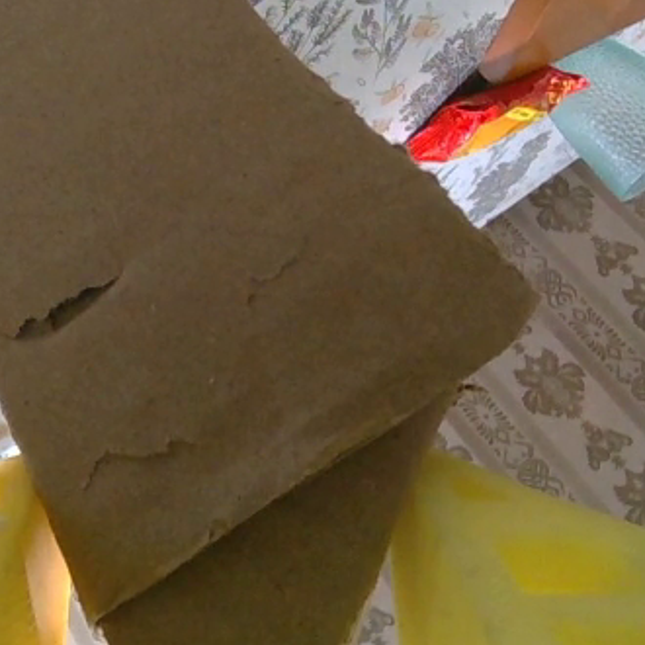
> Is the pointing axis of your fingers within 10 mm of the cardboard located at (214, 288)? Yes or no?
No.
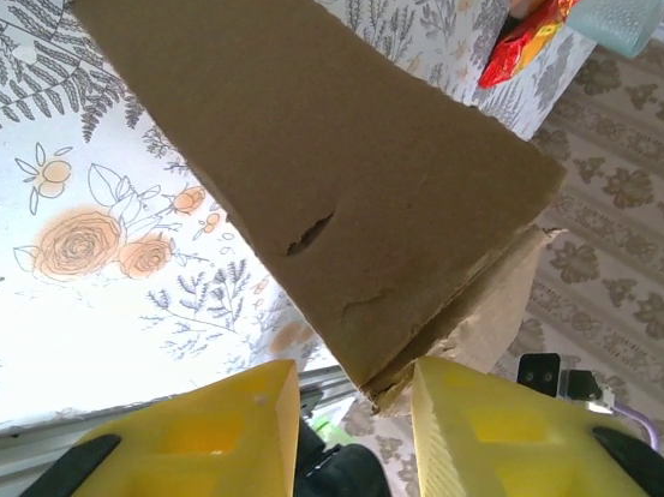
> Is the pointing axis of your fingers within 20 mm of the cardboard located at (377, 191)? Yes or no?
No.
